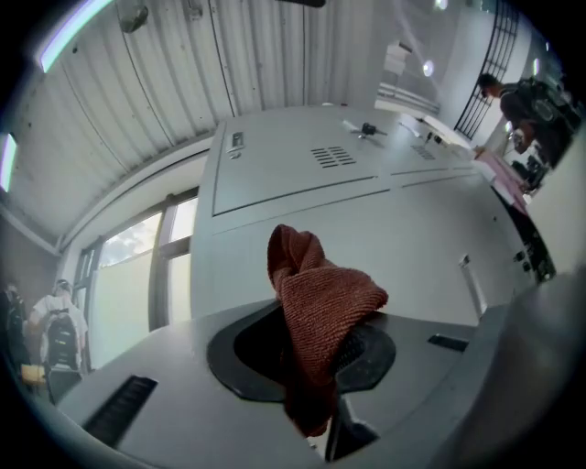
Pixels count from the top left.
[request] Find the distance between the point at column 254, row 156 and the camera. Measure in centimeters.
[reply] 23.9 centimeters
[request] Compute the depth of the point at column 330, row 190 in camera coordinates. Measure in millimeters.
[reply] 186 millimeters
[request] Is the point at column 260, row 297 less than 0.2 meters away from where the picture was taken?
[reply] Yes
